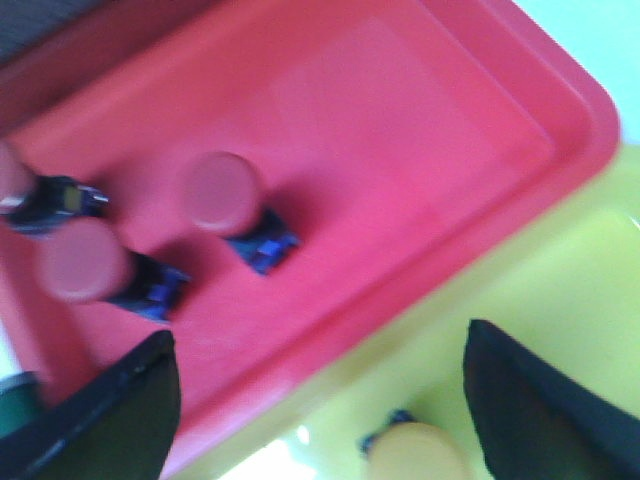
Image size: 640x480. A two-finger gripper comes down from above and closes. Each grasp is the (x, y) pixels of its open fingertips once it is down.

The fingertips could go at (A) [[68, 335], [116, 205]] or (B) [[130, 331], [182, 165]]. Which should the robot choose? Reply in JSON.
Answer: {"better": "A", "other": "blocked"}

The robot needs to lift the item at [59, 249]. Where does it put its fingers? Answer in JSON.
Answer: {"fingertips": [[86, 332], [145, 219]]}

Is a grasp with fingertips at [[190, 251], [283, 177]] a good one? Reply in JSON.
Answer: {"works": true}

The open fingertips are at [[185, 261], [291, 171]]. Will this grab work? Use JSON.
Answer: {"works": true}

